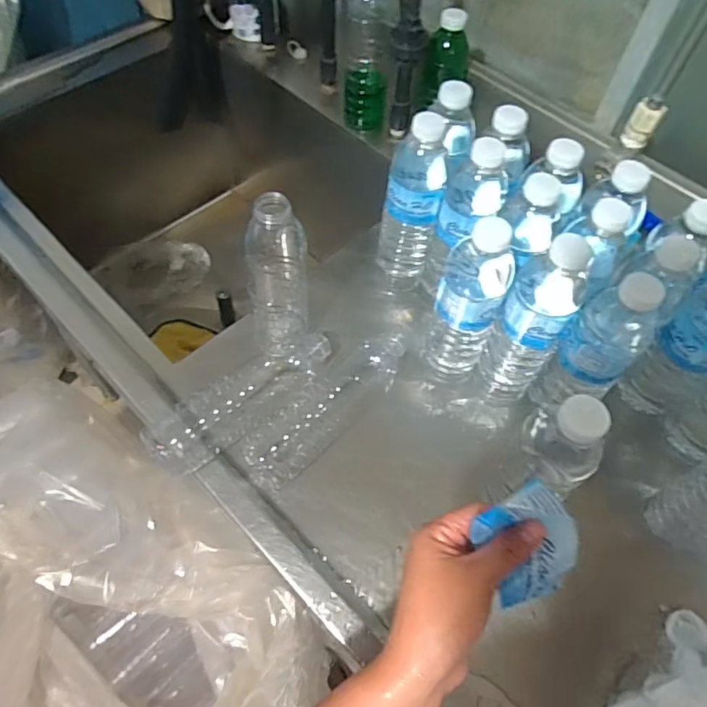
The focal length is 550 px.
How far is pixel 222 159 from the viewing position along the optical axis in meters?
1.22

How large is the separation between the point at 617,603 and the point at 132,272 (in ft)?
3.45

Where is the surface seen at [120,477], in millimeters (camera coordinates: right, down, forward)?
(-305, 163, 717)

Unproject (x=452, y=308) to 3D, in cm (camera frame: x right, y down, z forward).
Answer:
(9.1, -4.2, 50.4)

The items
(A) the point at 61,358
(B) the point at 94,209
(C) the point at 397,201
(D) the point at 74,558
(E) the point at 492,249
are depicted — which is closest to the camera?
(E) the point at 492,249

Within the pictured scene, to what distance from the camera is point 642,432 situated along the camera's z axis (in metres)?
0.59

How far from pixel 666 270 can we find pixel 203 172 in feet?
3.35

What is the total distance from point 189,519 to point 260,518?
33.5 cm

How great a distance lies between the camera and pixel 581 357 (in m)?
0.47

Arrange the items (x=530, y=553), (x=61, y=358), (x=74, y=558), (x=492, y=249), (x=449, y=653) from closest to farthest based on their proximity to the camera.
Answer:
(x=449, y=653)
(x=530, y=553)
(x=492, y=249)
(x=74, y=558)
(x=61, y=358)

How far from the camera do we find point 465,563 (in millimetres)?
323

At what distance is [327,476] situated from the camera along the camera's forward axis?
0.54 m

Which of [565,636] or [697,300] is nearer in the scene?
[697,300]

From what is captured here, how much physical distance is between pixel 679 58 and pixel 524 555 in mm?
628

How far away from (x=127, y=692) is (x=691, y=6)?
1.21 metres

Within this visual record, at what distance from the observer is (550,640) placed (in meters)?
0.61

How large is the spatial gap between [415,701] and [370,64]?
78.0cm

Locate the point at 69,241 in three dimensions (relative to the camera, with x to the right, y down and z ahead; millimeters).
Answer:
(-563, -222, 1084)

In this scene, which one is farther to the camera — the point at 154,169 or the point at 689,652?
the point at 154,169

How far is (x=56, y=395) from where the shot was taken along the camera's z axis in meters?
0.80

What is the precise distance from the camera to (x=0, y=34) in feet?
2.91

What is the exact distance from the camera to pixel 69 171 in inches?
40.25

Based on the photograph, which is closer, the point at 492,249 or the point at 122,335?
the point at 492,249
